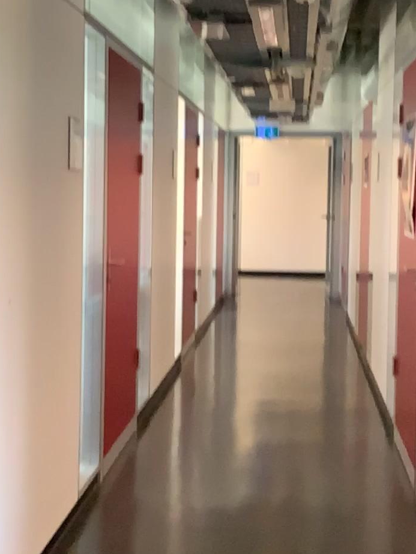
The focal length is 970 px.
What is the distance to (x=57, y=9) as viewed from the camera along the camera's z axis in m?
3.65

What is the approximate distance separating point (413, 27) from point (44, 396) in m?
2.39

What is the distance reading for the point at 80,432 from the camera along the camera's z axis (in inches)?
172

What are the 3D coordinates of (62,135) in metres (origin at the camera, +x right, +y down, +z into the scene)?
(-0.59, -0.57, 3.88)

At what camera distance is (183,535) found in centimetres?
417

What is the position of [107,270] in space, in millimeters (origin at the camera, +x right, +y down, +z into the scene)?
(-486, -32, 4666)

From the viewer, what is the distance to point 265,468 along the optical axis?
4.95m

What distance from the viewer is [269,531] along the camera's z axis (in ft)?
13.9

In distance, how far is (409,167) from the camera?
465 cm

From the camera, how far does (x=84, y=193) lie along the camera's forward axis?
14.1 ft

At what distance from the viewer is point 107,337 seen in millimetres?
4705

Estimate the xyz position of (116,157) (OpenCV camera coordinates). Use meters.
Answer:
(-0.45, -0.59, 4.74)

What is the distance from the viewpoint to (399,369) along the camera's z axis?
188 inches
